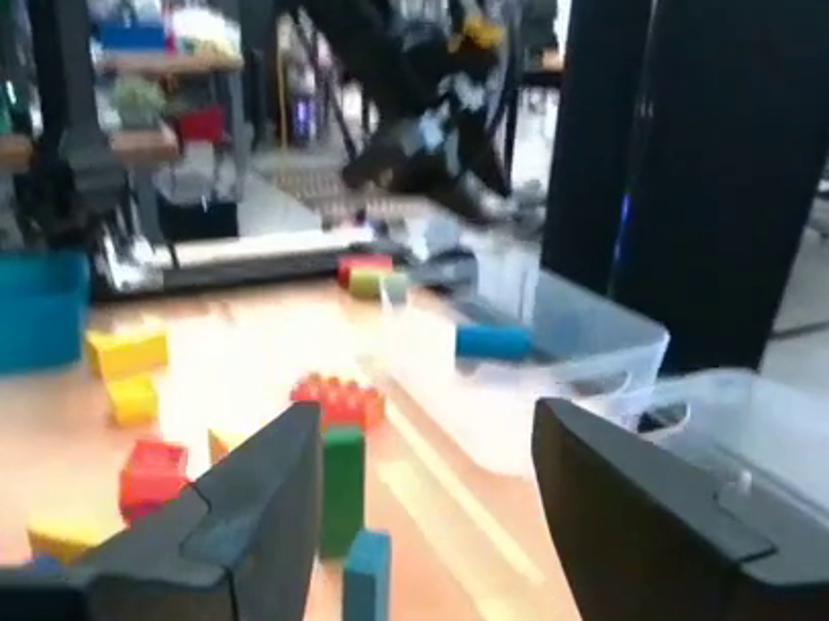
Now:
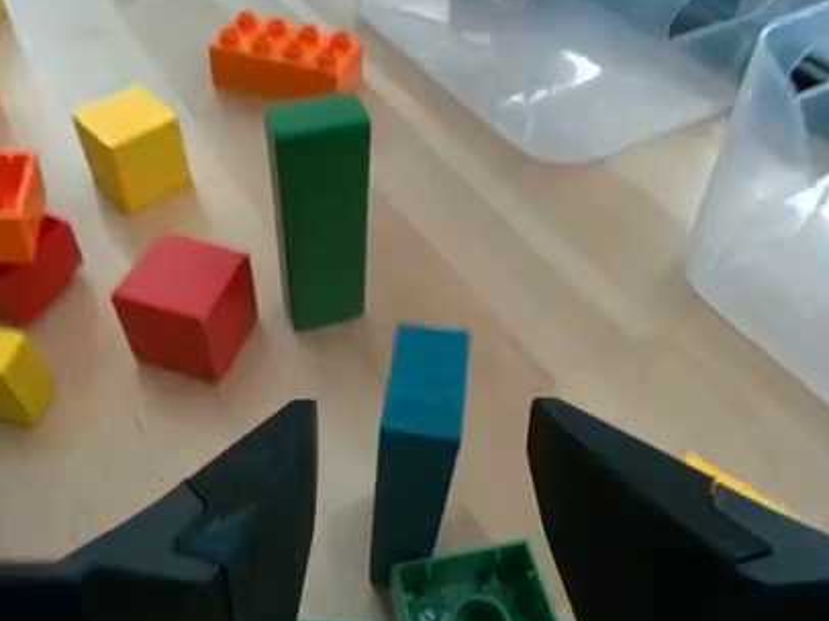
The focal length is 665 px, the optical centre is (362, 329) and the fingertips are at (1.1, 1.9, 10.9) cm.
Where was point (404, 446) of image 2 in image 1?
[355, 579]
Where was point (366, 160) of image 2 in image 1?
[363, 457]
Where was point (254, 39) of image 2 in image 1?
[318, 388]
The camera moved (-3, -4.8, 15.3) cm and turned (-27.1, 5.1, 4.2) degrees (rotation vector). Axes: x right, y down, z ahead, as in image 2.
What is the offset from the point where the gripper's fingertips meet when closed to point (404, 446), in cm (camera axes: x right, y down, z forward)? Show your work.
In image 1: (355, 579)
Lens distortion: small
Without the rotation = (355, 579) rotated by (27.1, -5.1, -4.2) degrees = (303, 256)
Parallax in y = 256 - 446 = -190 px
Pixels from centre = 256 - 329 = -73 px
Depth = (focal length × move down - pixels from centre × move ahead) / parallax = (665 × (-4.8) - (-73) × 15.3) / (-190) = (-3192 - (-1116.9)) / (-190) = -2075.1 / (-190) = 10.9 cm
Right of the camera = (x - centre x) × depth / focal length = (404 - 362) × 10.9 / 665 = 0.7 cm
Down from the camera = (y - centre y) × depth / focal length = (446 - 329) × 10.9 / 665 = 1.9 cm
Offset = (right, down, depth) - fingertips = (0.7, 1.9, 10.9) - (1.1, 1.9, 10.9) = (-0.4, 0.0, 0.0) cm
Between the fingers? yes
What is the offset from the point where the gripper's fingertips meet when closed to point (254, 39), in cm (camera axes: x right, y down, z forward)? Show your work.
In image 1: (318, 388)
Lens distortion: small, but the parallax is too slight for a reliable depth
Depth ≈ 29.7 cm
Right of the camera = (x - centre x) × depth / focal length = (254 - 362) × 29.7 / 665 = -4.8 cm
Down from the camera = (y - centre y) × depth / focal length = (39 - 329) × 29.7 / 665 = -13.0 cm
Offset = (right, down, depth) - fingertips = (-4.8, -13.0, 29.7) - (1.1, 1.9, 10.9) = (-5.9, -14.9, 18.8) cm
Between the fingers? no
